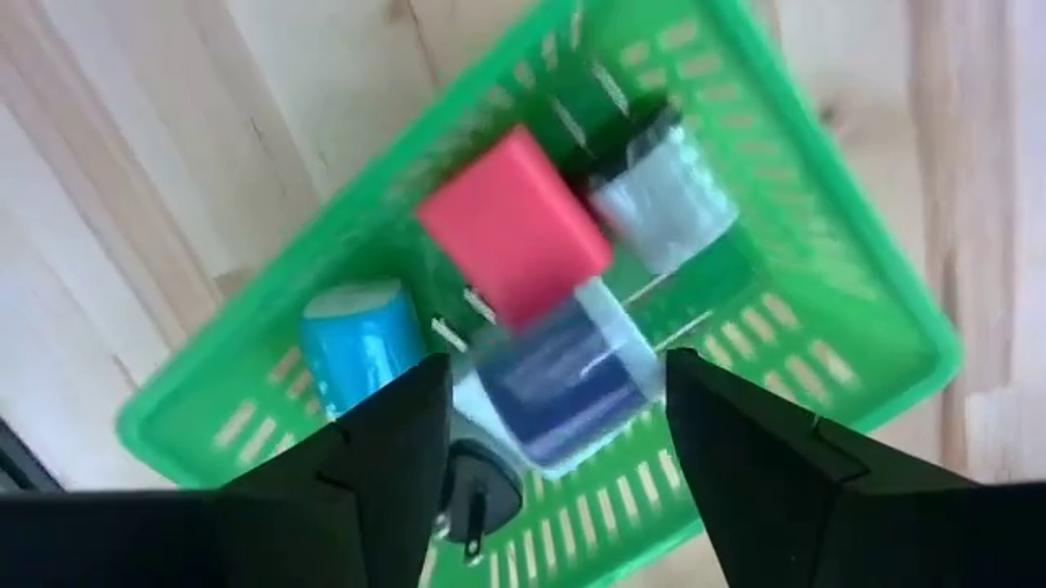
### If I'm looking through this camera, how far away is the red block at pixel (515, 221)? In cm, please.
11.6 centimetres

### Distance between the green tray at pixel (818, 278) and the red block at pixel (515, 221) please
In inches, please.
3.0 inches

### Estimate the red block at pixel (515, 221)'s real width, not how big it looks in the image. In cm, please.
3.0 centimetres

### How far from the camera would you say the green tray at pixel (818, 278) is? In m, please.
0.129 metres

